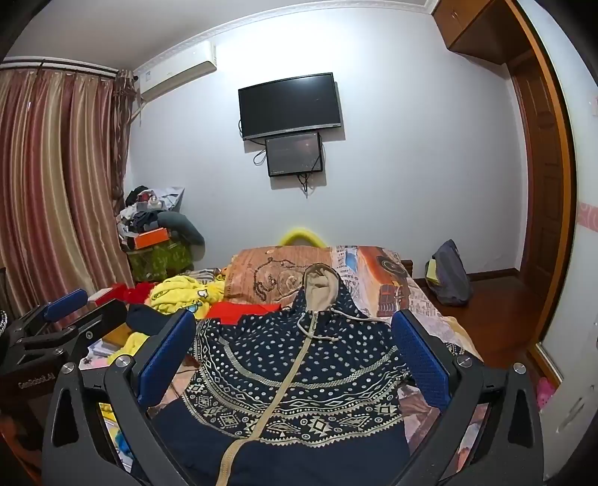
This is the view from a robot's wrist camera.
What is the range offset of the surface at (336,238) behind the surface at (449,335)?
129 cm.
Find the distance between the surface at (240,156) and the camera.
167 cm.
Distance of the surface at (336,238) relative to the surface at (384,316)?
116 cm.
